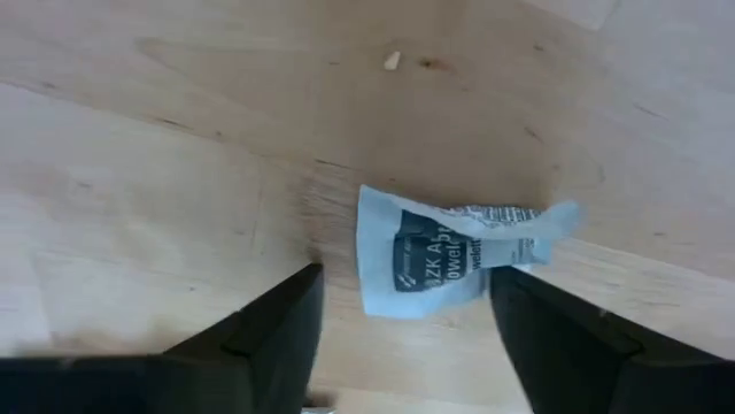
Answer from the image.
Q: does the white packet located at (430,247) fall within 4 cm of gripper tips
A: Yes
